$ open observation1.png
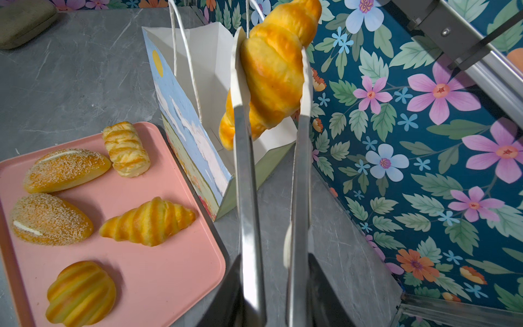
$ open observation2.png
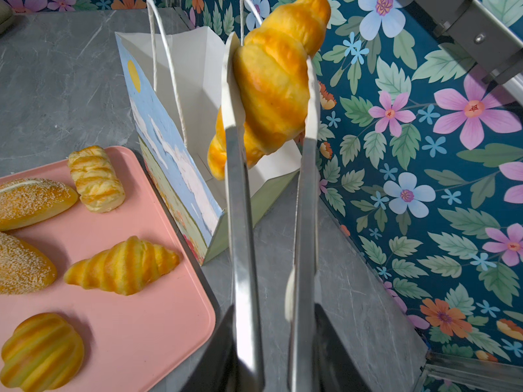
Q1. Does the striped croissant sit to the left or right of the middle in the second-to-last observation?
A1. left

